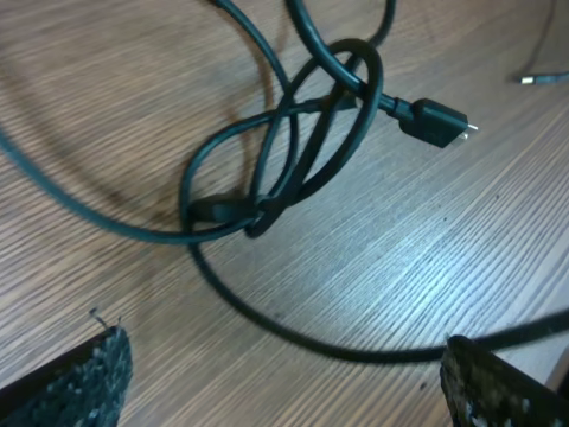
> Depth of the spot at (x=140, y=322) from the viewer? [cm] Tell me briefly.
The spot at (x=140, y=322) lies at roughly 18.6 cm from the camera.
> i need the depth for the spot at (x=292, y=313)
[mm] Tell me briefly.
From the lens, the spot at (x=292, y=313) is about 227 mm away.
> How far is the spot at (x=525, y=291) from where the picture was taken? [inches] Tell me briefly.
From the lens, the spot at (x=525, y=291) is about 13.6 in away.
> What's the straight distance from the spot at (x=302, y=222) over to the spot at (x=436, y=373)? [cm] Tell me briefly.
The distance separating the spot at (x=302, y=222) and the spot at (x=436, y=373) is roughly 16.4 cm.
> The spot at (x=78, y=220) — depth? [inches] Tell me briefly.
The distance between the lens and the spot at (x=78, y=220) is 6.9 in.
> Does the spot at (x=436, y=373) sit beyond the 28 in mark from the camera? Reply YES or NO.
NO.
